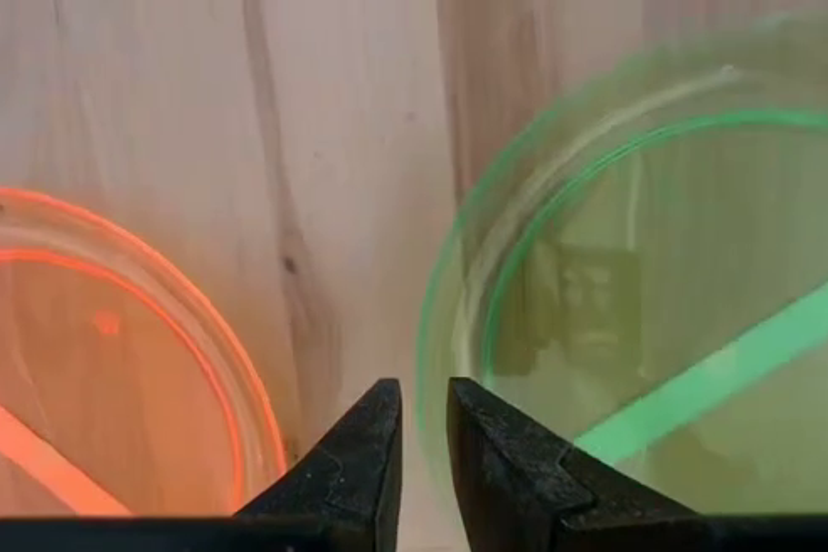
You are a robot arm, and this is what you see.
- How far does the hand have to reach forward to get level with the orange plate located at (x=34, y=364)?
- 1.8 inches
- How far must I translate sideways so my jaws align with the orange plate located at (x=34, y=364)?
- Left: 4.3 inches
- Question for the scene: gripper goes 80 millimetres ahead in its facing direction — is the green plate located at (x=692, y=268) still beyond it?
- Nope
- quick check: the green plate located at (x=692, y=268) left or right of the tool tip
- Right
